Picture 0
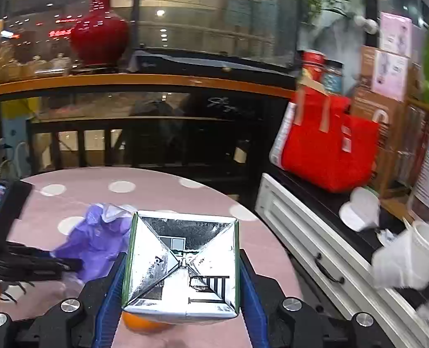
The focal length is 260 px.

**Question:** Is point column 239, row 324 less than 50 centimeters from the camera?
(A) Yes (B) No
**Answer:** (A)

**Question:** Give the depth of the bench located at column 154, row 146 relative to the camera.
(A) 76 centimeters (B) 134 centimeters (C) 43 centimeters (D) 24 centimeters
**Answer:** (B)

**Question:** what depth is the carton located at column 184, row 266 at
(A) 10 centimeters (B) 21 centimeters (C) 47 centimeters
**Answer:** (A)

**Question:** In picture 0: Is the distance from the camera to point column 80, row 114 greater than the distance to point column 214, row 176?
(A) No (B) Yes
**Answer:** (A)

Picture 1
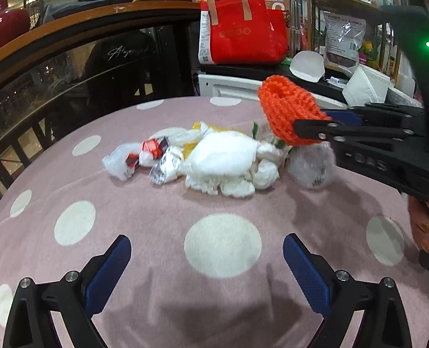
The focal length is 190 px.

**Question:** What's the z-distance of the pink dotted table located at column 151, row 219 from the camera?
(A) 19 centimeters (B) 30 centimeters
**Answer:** (A)

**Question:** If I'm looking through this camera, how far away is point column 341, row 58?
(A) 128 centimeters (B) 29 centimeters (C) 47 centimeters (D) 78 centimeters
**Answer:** (C)

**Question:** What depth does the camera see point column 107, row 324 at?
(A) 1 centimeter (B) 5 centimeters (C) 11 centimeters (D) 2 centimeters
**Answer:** (C)

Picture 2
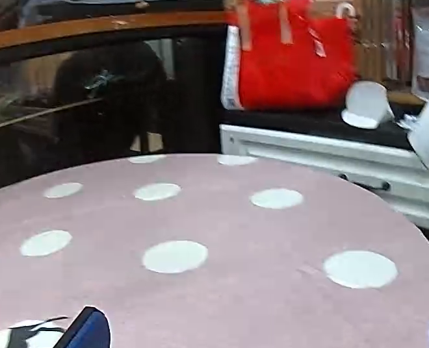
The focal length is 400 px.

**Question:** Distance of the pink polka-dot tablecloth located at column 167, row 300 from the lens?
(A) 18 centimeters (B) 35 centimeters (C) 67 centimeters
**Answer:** (B)

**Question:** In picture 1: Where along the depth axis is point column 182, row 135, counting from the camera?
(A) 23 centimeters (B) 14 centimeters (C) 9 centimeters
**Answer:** (A)

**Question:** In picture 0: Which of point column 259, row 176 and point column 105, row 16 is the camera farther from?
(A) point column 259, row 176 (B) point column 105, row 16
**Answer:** (A)

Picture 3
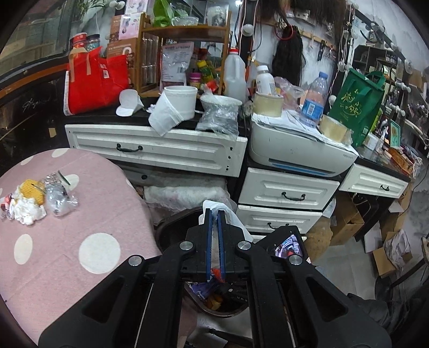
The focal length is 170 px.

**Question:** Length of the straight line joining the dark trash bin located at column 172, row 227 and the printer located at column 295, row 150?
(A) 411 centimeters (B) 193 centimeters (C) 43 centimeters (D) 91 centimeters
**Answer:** (C)

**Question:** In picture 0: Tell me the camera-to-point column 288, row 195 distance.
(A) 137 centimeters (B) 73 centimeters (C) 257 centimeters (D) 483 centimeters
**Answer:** (B)

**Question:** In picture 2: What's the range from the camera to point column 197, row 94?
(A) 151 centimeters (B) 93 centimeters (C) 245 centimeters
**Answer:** (A)

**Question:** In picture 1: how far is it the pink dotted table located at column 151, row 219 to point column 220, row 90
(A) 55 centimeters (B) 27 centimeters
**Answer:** (A)

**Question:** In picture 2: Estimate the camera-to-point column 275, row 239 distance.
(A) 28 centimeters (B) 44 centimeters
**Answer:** (B)

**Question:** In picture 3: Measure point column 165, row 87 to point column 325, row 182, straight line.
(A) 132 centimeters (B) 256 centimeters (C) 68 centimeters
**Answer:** (C)

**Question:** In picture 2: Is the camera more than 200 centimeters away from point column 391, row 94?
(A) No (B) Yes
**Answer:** (A)

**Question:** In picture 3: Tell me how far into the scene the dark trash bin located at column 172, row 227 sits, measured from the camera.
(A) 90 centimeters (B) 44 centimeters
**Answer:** (B)

